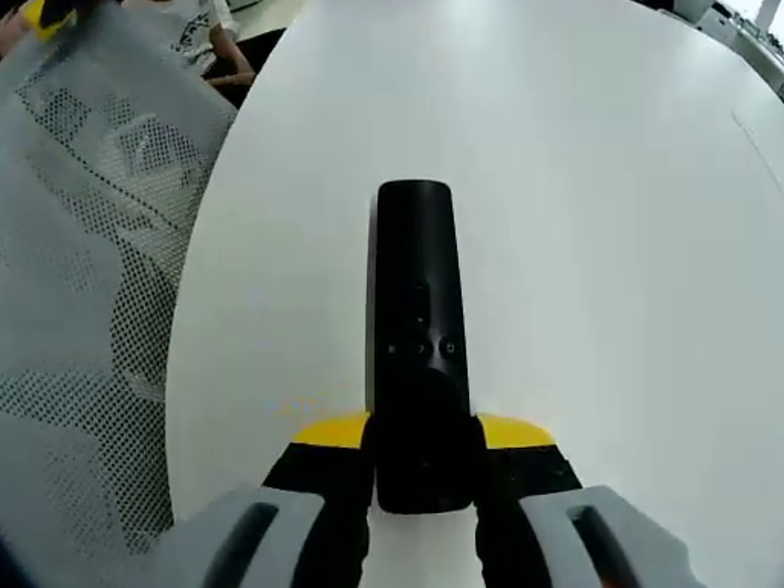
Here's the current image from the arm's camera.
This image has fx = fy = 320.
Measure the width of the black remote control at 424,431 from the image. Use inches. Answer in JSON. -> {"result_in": 1.4}
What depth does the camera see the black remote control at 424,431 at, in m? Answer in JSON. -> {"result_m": 0.110}
